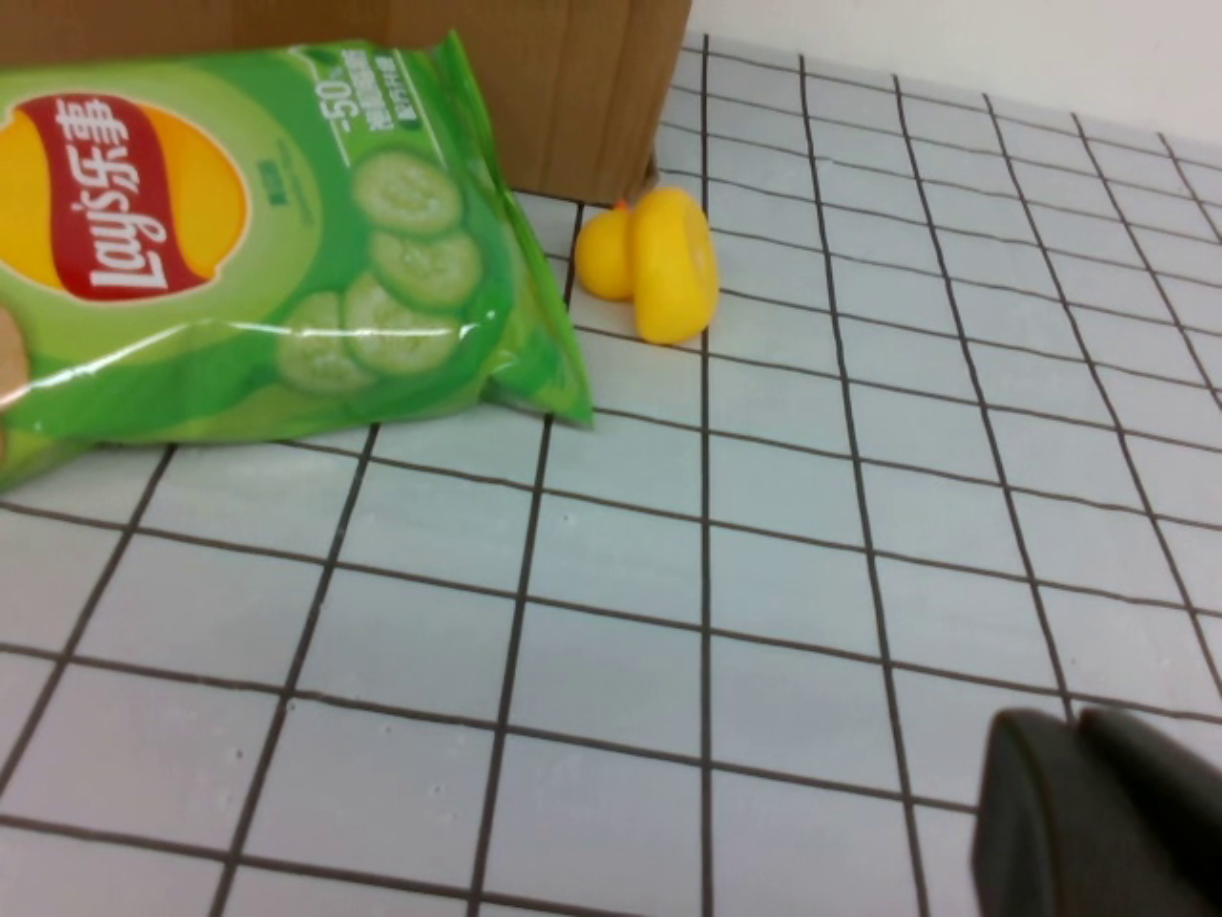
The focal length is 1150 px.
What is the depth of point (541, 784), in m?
0.257
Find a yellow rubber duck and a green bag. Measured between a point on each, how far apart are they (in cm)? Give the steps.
Yellow rubber duck: pixel (653, 258), depth ~ 36.6 cm
Green bag: pixel (251, 247), depth ~ 28.8 cm
Difference in the image plane ~ 10.4 cm
Depth difference = 36.6 - 28.8 = 7.8 cm
Straight-line distance = sqrt(difference in the image plane**2 + depth difference**2) = sqrt(10.4**2 + 7.8**2) = 13.0 cm
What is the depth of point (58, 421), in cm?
26.5
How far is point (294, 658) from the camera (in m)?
0.268
